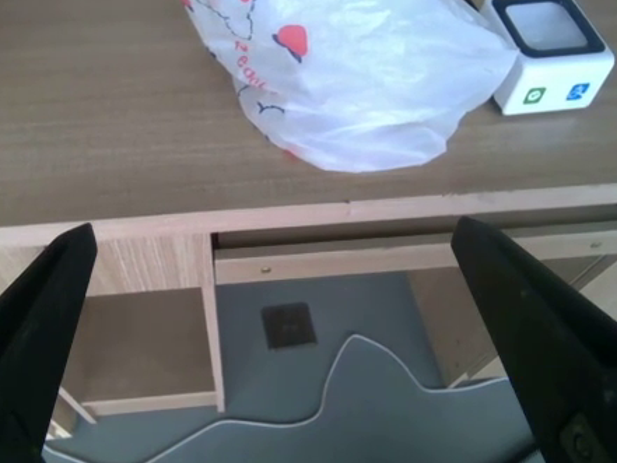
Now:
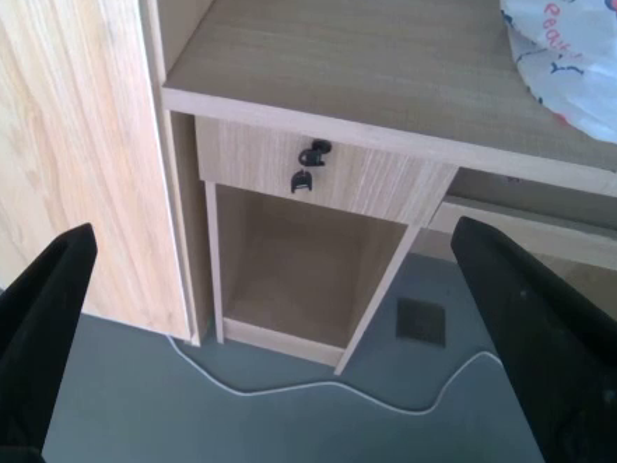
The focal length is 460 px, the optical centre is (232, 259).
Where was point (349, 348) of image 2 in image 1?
[217, 389]
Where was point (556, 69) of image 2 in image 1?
[262, 108]
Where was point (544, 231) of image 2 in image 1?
[324, 257]
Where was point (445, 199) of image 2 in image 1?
[215, 257]
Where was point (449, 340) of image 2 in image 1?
[319, 334]
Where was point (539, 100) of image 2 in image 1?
[266, 137]
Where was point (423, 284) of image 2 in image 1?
[282, 286]
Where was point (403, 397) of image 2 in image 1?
[291, 410]
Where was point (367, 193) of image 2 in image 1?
[135, 273]
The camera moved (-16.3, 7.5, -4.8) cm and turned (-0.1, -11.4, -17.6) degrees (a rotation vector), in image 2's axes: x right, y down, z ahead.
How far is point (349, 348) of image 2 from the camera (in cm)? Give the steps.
Match in image 1: (217, 389)
Lens distortion: small
Without the rotation = (217, 389) rotated by (0.1, 11.4, 17.6) degrees = (269, 392)
Parallax in x = 269 - 349 = -80 px
Pixels from centre = 269 - 232 = 37 px
Depth = (focal length * move right - pixels from centre * move ahead) / parallax = (460 * (-16.3) - 37 * (-4.8)) / (-80) = (-7498 - (-177.6)) / (-80) = -7320.4 / (-80) = 91.5 cm
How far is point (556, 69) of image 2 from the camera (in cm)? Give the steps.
Match in image 1: (262, 108)
Lens distortion: small
Without the rotation = (262, 108) rotated by (0.1, 11.4, 17.6) degrees = (402, 132)
Parallax in x = 402 - 556 = -154 px
Pixels from centre = 402 - 232 = 170 px
Depth = (focal length * move right - pixels from centre * move ahead) / parallax = (460 * (-16.3) - 170 * (-4.8)) / (-154) = (-7498 - (-816)) / (-154) = -6682 / (-154) = 43.4 cm
